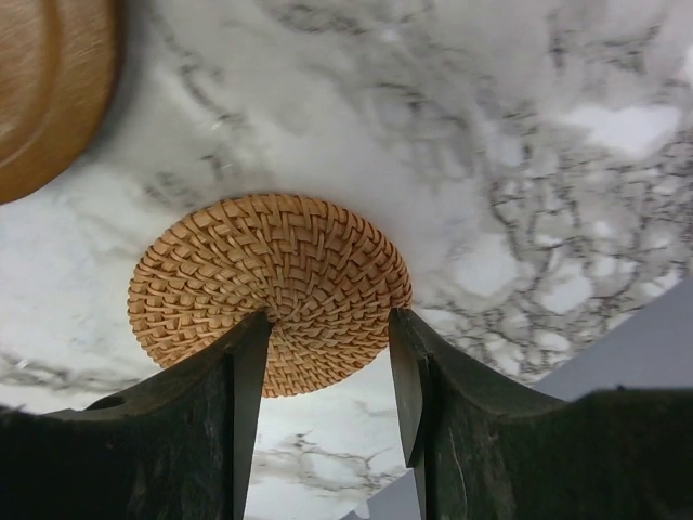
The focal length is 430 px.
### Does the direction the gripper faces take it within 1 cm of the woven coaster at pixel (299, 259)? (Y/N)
N.

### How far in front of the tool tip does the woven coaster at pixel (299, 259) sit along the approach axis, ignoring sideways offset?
About 0.8 cm.

